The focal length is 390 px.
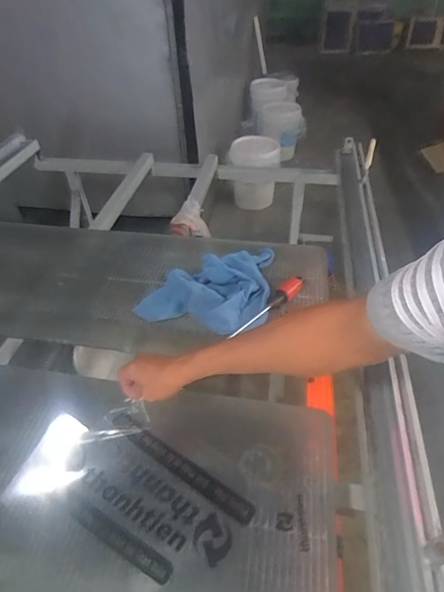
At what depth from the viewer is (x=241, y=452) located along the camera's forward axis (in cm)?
61.9

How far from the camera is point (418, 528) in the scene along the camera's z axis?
51.9 centimetres

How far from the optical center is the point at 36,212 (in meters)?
2.292

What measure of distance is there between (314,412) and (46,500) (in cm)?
43.5

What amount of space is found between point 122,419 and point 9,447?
192 millimetres

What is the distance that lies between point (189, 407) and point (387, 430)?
32.7 cm

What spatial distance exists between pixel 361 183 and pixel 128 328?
802 mm

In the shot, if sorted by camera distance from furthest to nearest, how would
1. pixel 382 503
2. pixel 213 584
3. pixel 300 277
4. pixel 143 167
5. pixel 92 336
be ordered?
pixel 143 167, pixel 300 277, pixel 92 336, pixel 382 503, pixel 213 584

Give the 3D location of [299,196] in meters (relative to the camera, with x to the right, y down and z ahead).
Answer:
(0.288, -0.371, 1.458)

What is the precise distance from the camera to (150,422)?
25.72 inches

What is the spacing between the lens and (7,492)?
0.577 m

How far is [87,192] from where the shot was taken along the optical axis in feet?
5.533

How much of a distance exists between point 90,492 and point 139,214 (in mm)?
1773

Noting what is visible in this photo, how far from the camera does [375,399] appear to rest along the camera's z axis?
26.02 inches

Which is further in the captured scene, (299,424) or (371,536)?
(299,424)

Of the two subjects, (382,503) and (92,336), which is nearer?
(382,503)

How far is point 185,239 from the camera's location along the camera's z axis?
103.5 cm

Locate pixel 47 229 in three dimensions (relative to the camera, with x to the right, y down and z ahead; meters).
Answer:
(-0.463, -0.176, 1.028)

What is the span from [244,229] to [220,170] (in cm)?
99.2

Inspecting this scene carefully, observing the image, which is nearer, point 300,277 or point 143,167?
point 300,277

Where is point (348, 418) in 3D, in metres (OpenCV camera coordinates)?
(0.440, 0.428, 1.360)

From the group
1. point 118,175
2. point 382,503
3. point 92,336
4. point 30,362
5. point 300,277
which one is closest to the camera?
point 382,503

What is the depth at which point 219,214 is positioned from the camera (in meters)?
2.316
